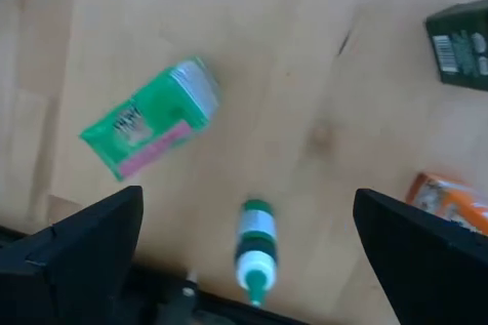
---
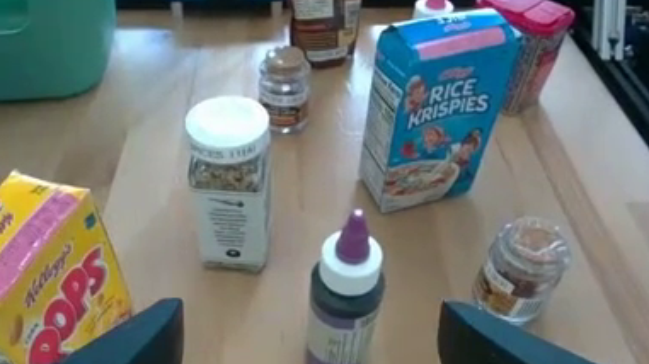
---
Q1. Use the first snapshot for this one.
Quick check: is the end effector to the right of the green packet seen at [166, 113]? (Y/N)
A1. Y.

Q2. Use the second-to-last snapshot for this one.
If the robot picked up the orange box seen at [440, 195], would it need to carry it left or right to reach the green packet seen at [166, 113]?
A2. left

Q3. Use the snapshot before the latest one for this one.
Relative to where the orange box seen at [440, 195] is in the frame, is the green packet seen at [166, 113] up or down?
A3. up

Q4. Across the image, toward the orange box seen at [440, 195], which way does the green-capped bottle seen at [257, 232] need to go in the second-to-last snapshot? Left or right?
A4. right

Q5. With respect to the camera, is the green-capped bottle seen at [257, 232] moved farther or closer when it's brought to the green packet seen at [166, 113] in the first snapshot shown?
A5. closer

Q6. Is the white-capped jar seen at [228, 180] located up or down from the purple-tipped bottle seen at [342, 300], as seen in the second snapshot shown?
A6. up

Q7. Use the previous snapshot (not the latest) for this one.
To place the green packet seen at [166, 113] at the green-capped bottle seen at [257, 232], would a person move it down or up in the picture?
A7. down

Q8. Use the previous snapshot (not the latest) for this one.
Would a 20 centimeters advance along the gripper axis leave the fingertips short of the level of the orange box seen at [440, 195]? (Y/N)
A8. N.

